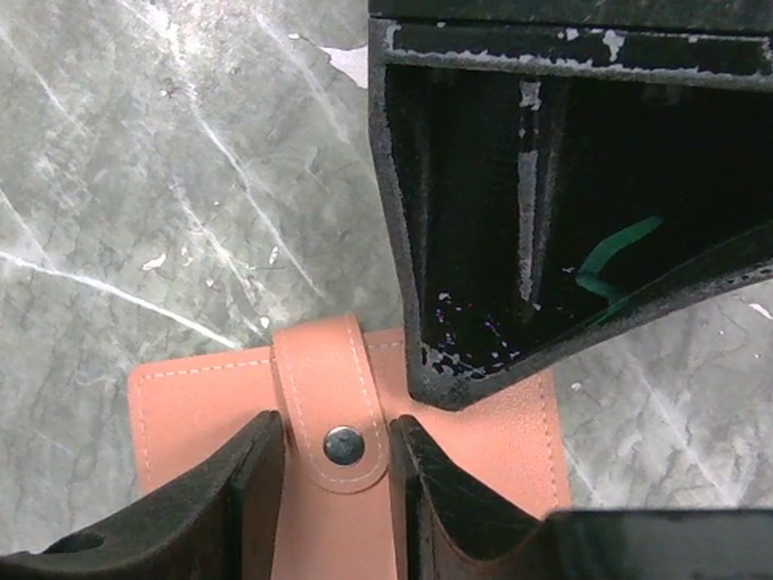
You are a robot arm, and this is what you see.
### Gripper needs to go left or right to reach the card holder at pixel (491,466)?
right

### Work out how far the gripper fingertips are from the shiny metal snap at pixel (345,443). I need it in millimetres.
7 millimetres

